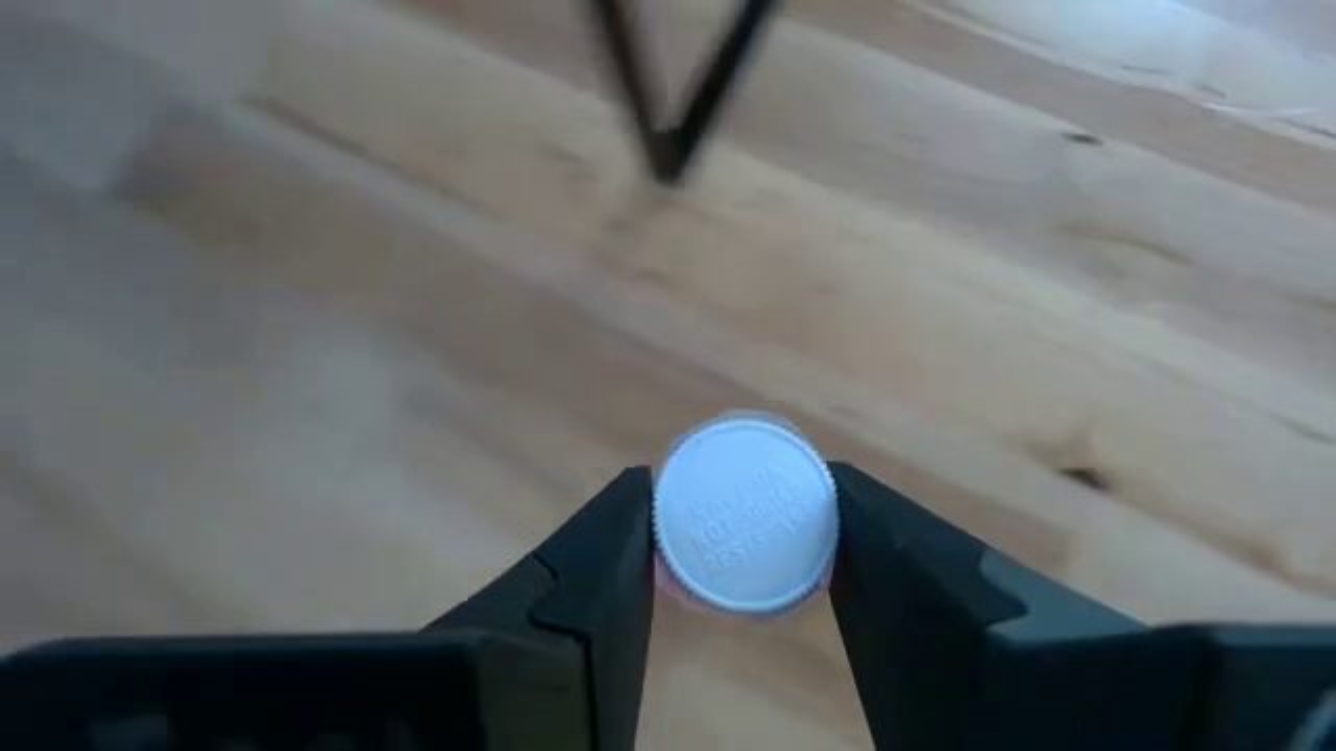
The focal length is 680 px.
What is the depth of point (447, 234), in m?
0.193
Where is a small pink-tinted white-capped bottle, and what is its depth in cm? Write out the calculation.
Pixel: (746, 518)
Opposite edges: (652, 514), (838, 514)
Apparent size = 838 − 652 = 186 px
Actual size ≈ 2.6 cm
Distance = focal length × actual size ÷ apparent size = 680 × 2.6 ÷ 186 = 9.5 cm
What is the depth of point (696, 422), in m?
0.177
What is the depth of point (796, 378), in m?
0.177
